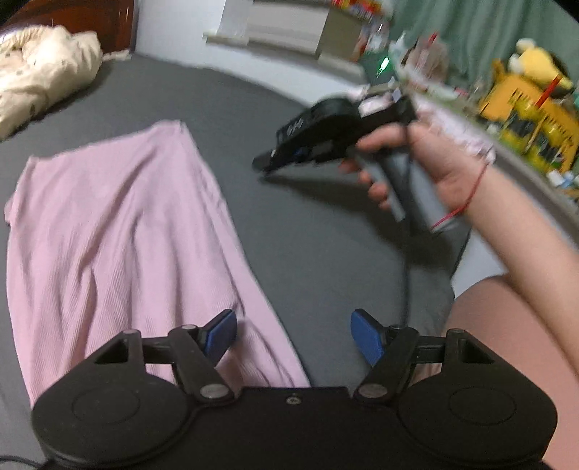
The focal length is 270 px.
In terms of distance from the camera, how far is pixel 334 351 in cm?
18.6

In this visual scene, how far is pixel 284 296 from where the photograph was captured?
0.694ft

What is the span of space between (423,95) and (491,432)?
0.577 meters

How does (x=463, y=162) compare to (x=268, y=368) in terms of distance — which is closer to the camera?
(x=268, y=368)

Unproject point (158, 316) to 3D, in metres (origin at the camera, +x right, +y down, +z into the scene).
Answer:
(-0.090, 0.045, 0.158)

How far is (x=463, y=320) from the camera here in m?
0.191

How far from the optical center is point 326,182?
36.0 centimetres

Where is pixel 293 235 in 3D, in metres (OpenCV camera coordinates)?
(-0.002, -0.014, 0.266)

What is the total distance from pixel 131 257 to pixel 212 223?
0.086m

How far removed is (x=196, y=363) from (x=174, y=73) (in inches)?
37.58

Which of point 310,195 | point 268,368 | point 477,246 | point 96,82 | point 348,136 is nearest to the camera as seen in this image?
point 268,368

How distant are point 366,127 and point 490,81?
0.971 m

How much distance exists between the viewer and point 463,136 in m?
0.316

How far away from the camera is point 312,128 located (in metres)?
0.227

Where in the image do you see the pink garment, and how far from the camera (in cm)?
(119, 231), 19.8 cm

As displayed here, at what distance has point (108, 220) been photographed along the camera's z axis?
0.208 meters

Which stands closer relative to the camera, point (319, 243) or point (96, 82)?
point (319, 243)

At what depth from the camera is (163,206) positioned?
0.242 m
